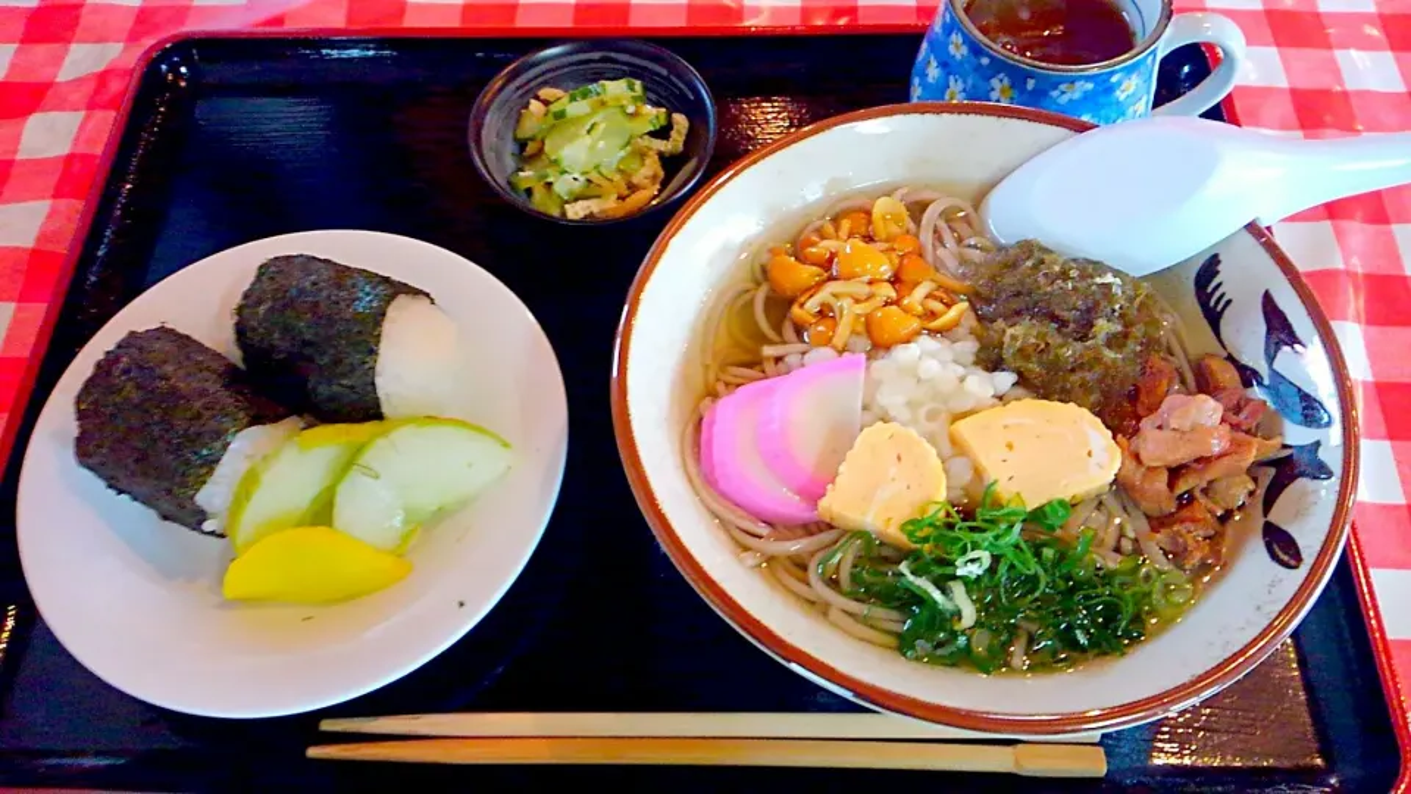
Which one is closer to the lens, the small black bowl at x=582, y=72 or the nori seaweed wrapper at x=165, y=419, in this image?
nori seaweed wrapper
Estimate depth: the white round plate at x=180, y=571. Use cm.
33.5
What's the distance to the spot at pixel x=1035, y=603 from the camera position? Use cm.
30.7
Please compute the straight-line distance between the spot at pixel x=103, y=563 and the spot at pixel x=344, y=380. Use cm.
8.2
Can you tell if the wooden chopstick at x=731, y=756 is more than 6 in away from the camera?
yes
